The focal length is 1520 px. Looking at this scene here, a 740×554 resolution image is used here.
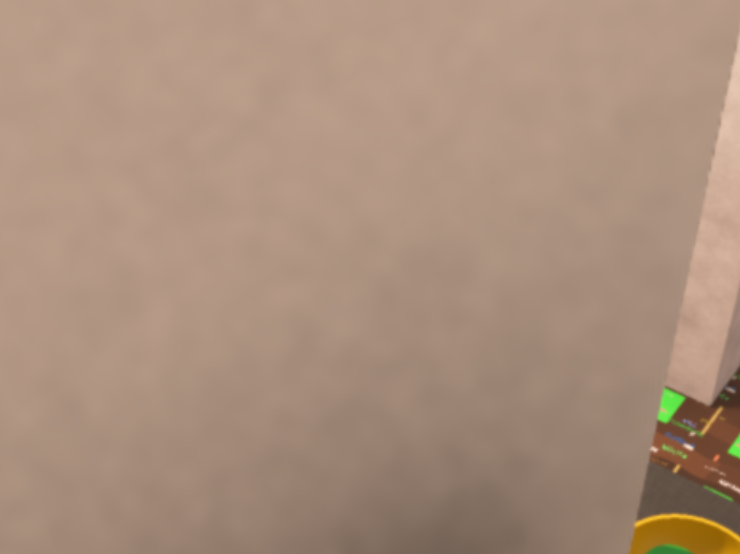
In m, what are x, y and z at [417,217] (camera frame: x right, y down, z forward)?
(0.022, -0.027, 0.687)

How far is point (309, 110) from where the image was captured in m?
0.611

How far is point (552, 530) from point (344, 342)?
27.9 centimetres

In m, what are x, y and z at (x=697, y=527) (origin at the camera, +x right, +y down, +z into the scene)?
(0.243, 0.186, 1.134)

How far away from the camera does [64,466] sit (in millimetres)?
654

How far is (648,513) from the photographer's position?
1.181 m

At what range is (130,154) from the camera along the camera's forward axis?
572 mm

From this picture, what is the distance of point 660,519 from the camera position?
113.2 cm

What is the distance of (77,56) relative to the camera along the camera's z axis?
20.99 inches

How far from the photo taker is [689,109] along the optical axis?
75.1cm

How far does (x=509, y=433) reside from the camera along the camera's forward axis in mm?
836

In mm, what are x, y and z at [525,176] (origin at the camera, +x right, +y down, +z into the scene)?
(72, -47, 711)

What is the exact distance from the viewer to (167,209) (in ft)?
1.966

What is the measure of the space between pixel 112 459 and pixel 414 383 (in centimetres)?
16.7
